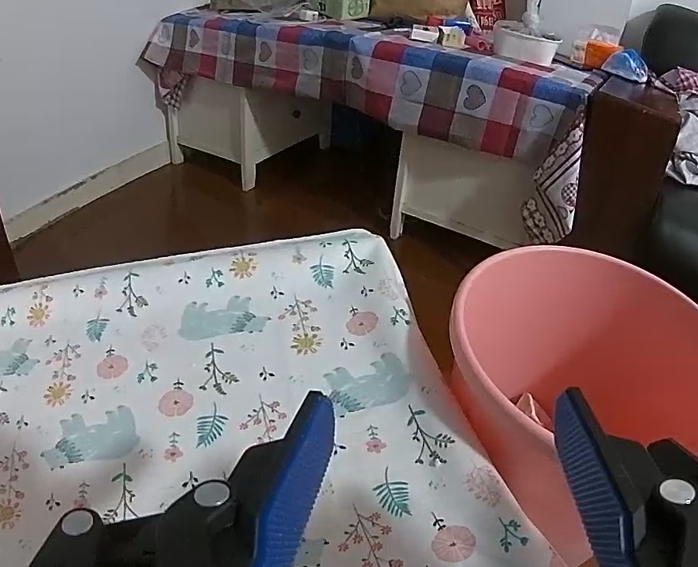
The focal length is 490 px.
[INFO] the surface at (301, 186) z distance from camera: 61.1 in
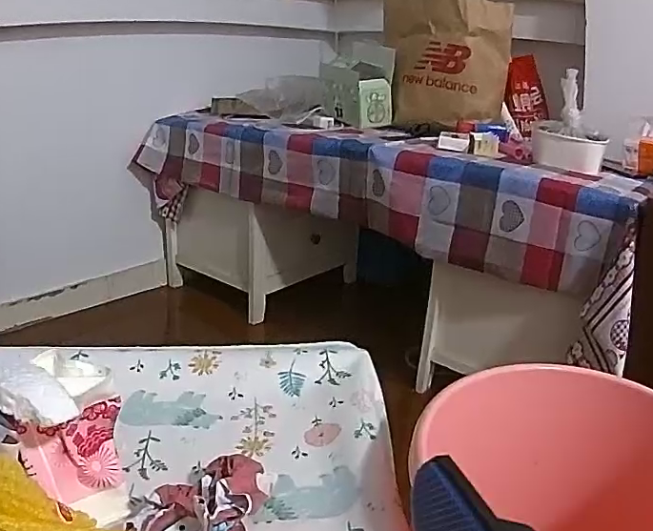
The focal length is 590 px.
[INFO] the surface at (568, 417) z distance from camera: 14.8 in
